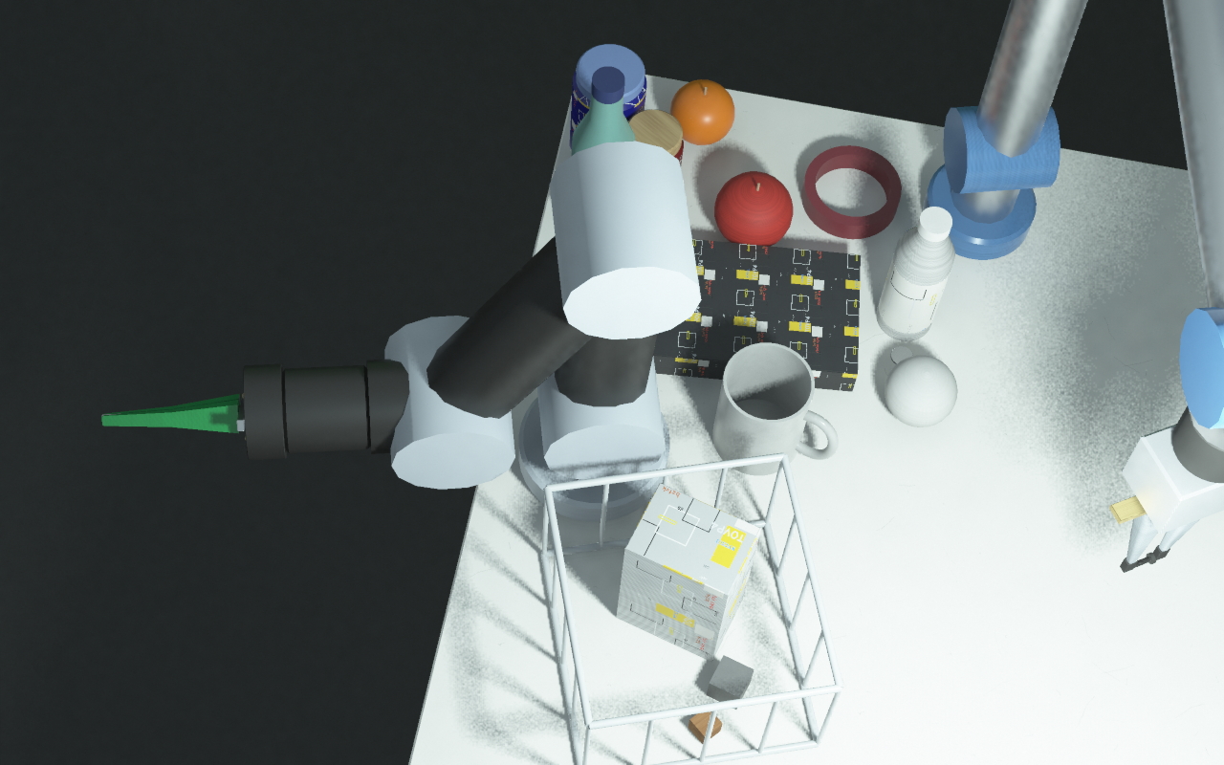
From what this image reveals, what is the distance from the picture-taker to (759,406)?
1944 mm

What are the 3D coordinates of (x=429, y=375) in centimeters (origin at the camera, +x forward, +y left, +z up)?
(174.7, 15.6, 0.6)

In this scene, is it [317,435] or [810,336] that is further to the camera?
[810,336]

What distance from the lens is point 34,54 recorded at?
120.47 inches

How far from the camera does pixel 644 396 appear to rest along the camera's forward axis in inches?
69.66

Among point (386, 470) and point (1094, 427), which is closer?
point (1094, 427)

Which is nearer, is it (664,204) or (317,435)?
(664,204)

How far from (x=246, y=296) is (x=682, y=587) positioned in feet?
4.333

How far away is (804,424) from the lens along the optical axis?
1873 mm

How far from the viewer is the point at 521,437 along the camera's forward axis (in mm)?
1883

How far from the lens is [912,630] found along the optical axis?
1843mm

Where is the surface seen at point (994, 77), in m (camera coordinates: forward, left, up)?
(1.863, -0.348, 0.278)

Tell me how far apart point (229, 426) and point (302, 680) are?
91.5cm

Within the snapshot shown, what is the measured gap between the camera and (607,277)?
5.030 ft

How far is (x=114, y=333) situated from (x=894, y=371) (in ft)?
4.346

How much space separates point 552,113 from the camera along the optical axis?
10.015 ft

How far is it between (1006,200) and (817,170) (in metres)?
0.193
